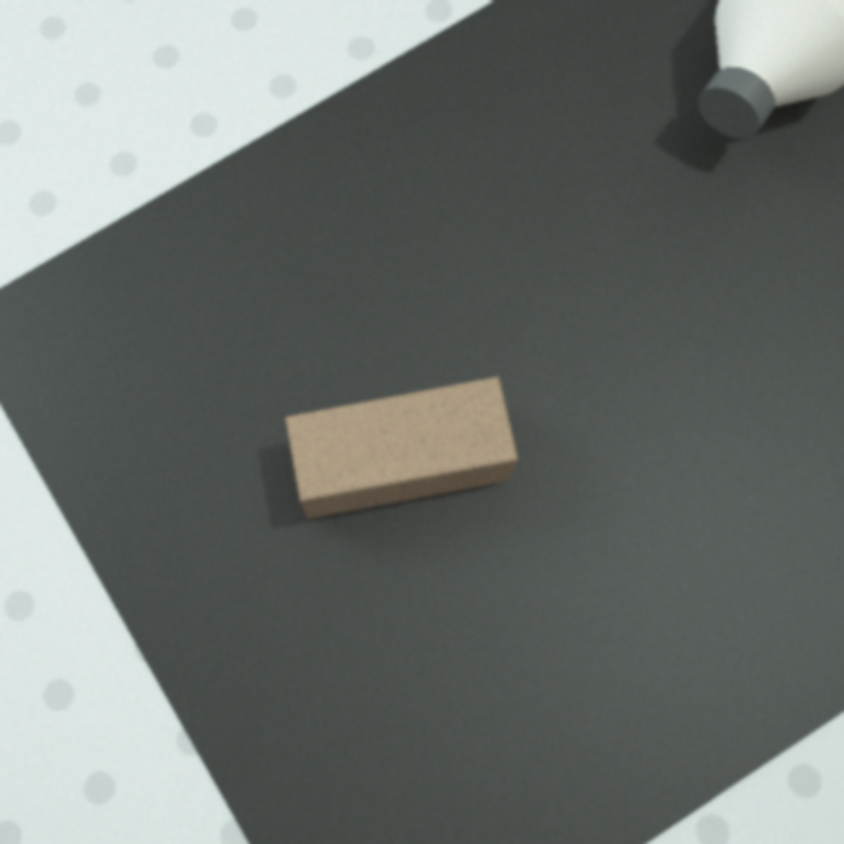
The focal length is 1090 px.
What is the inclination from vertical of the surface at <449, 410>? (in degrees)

Around 90°.

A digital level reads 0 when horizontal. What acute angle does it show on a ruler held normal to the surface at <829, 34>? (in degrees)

Around 42°.

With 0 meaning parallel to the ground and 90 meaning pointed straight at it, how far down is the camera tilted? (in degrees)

Around 73°.

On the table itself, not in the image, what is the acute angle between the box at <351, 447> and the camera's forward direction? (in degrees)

Around 74°.

